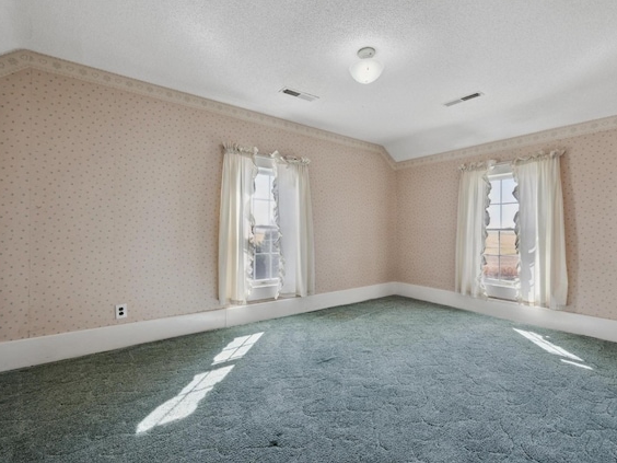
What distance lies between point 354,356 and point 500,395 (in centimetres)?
110

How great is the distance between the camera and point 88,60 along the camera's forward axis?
2.63 metres

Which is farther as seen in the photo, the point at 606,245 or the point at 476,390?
the point at 606,245

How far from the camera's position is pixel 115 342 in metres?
2.83

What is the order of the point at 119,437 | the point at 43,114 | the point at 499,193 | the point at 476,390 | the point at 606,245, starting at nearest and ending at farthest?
the point at 119,437 < the point at 476,390 < the point at 43,114 < the point at 606,245 < the point at 499,193

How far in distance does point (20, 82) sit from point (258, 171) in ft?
7.15

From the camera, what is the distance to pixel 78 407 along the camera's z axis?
1898 millimetres

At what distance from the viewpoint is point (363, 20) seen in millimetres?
2012

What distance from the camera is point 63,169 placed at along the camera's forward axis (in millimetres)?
2638

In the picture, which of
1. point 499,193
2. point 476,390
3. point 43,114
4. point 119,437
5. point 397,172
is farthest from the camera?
point 397,172

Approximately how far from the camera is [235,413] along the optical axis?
1.82 m

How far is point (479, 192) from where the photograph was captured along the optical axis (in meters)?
4.02

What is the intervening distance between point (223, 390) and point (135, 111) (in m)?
2.66

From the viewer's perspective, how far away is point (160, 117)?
10.1ft

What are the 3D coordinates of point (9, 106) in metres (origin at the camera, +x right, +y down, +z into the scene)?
(-2.36, -0.99, 2.44)

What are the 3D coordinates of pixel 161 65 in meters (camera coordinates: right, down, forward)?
(-1.29, -1.46, 2.67)

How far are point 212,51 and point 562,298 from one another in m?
4.32

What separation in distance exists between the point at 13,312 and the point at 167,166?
1.72 m

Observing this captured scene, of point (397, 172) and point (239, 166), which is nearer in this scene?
point (239, 166)

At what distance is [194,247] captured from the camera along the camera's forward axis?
328cm

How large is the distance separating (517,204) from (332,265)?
258cm

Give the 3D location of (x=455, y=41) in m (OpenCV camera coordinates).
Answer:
(1.11, -1.43, 2.19)

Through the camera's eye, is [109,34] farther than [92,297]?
No
